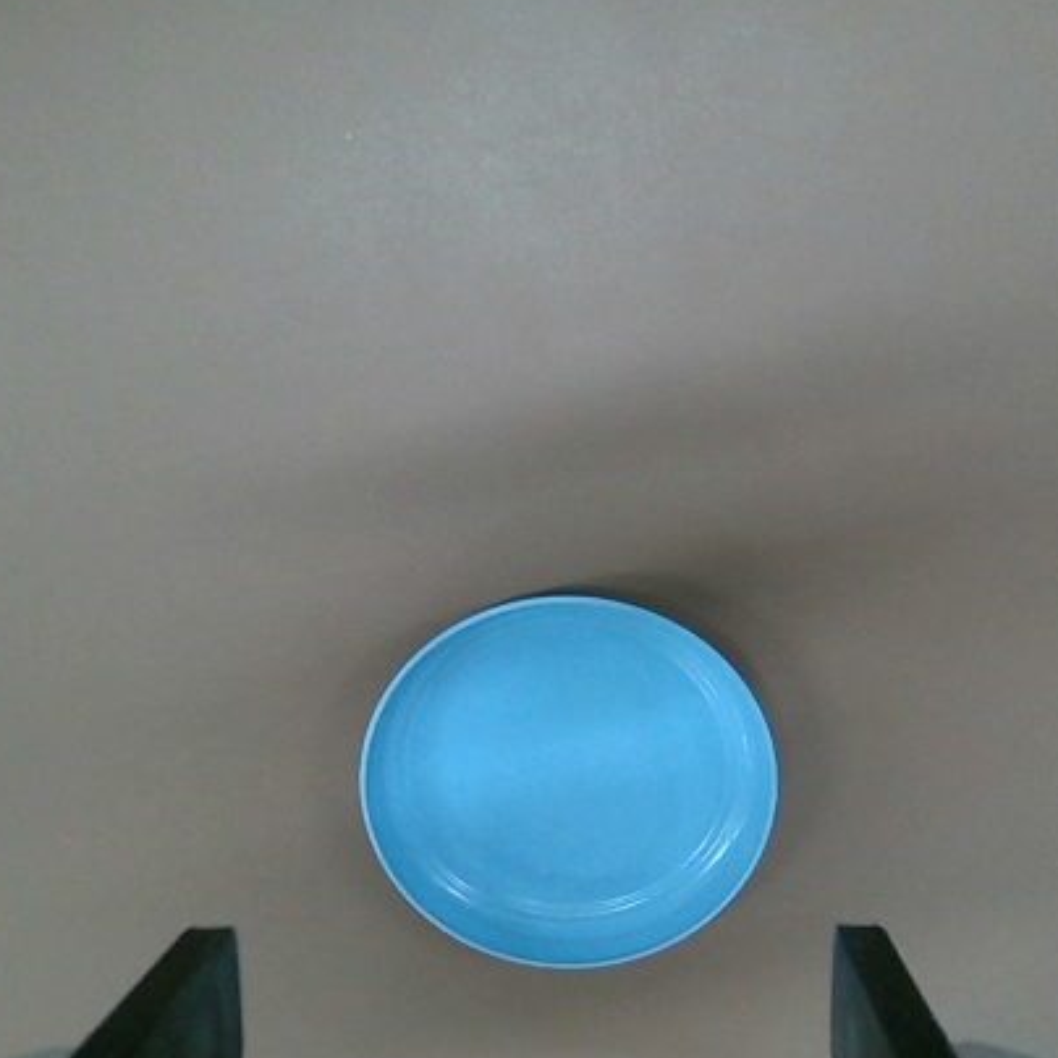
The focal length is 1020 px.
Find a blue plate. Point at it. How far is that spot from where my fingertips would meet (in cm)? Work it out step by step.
Where the fingertips would meet: pixel (538, 950), depth ≈ 16.4 cm
Blue plate: pixel (569, 763), depth ≈ 49.7 cm
Forward = object depth - fingertip depth = 49.7 - 16.4 = 33.3 cm
Right of the fingertips ≈ -0.6 cm
Down from the fingertips ≈ 3.4 cm
Total distance = √(forward² + right² + down²) = √(33.3² + (-0.6)² + 3.4²) = 33.5 cm
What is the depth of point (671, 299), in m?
0.443
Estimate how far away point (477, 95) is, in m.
0.418
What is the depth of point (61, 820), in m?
0.508
